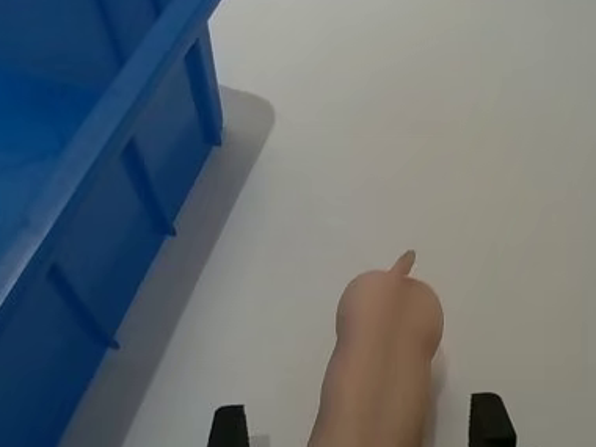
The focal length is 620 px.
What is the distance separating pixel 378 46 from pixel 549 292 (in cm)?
14.6

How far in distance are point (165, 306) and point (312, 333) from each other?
5.2 centimetres

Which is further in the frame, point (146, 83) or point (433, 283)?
point (433, 283)

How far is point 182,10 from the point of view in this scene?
0.651 feet

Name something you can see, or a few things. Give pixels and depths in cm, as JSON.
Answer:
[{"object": "pink doll", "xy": [375, 383], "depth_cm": 15.0}]

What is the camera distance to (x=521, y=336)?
20.6cm

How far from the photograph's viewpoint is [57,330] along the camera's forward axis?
0.562 ft

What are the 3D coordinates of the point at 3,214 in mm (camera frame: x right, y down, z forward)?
(-111, -3, 243)

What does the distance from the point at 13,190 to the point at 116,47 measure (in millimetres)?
69

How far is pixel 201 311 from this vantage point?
0.21 metres

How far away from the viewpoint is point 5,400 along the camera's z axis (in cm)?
15.5

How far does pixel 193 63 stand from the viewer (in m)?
0.22

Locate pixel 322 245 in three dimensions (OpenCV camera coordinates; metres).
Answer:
(0.009, 0.008, 0.230)

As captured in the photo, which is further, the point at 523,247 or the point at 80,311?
the point at 523,247

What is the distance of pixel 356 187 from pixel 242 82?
0.255ft

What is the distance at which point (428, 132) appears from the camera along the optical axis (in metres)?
0.26

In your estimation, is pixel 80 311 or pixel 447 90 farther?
pixel 447 90

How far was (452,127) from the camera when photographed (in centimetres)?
26.5
